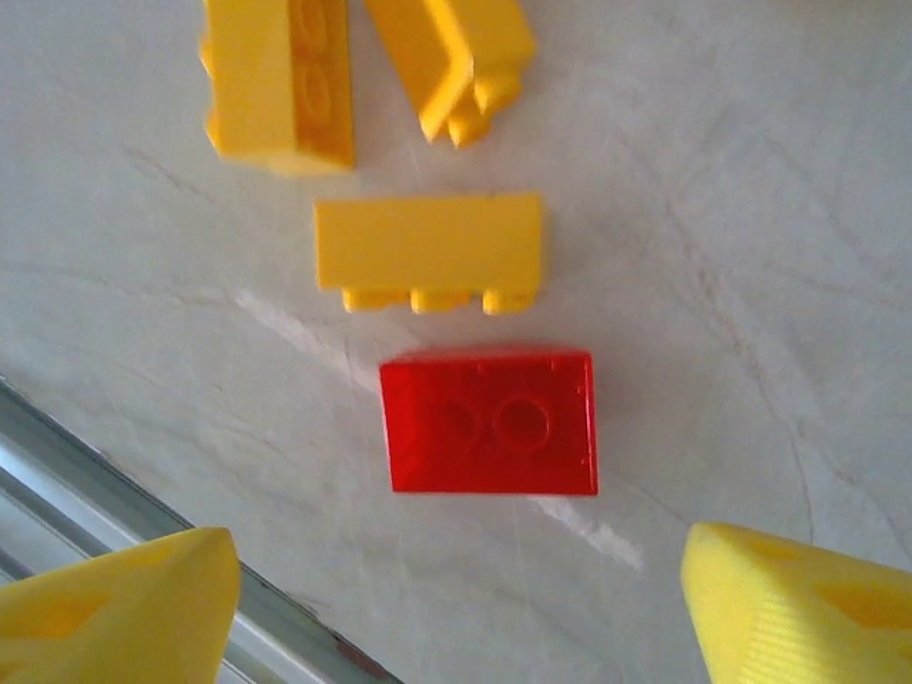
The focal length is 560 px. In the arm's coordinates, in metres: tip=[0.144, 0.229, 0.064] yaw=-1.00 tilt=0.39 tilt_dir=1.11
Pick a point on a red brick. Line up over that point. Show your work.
Red brick: at (492, 423)
Spot straight below the gripper: (490, 479)
Gap right in the image ≈ 0.001 m
Gap up in the image ≈ 0.012 m
Image right, in the arm's axes = (cos(yaw), sin(yaw)) = (cos(-1.00), sin(-1.00)) = (0.540, -0.841)
Image up, in the arm's axes = (-sin(yaw), cos(yaw)) = (0.841, 0.540)
Move = gap right · image right + gap up · image up = 0.001 · (0.540, -0.841) + 0.012 · (0.841, 0.540) = (0.011, 0.006) m
Goal = tip + move = (0.144, 0.229) + (0.011, 0.006) = (0.155, 0.235) m
Distance to move = √(0.011² + 0.006²) = 0.013 m
Lined up before moving (within 0.02 m)? 0.013 < 0.02, so yes
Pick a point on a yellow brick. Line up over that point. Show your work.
Yellow brick: at (428, 250)
Spot straight below the gripper: (490, 479)
Gap right in the image ≈ -0.011 m
Gap up in the image ≈ 0.051 m
Image right, in the arm's axes = (cos(yaw), sin(yaw)) = (cos(-1.00), sin(-1.00)) = (0.540, -0.841)
Image up, in the arm's axes = (-sin(yaw), cos(yaw)) = (0.841, 0.540)
Move = gap right · image right + gap up · image up = -0.011 · (0.540, -0.841) + 0.051 · (0.841, 0.540) = (0.037, 0.037) m
Goal = tip + move = (0.144, 0.229) + (0.037, 0.037) = (0.181, 0.266) m
Distance to move = √(0.037² + 0.037²) = 0.052 m
Lined up before moving (within 0.02 m)? 0.052 ≥ 0.02, so no
